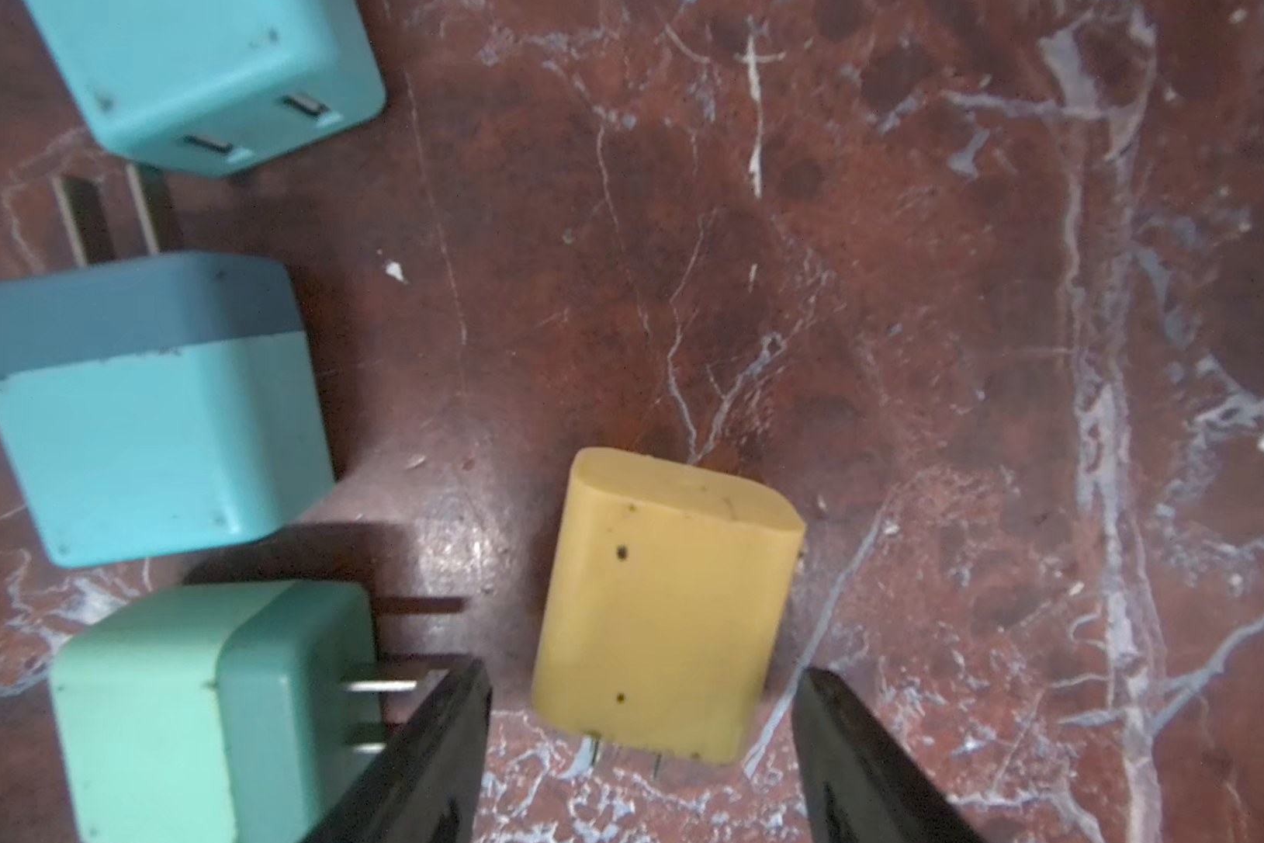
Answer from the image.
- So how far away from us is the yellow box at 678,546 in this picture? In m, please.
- 0.090 m
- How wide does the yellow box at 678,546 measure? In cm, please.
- 4.1 cm
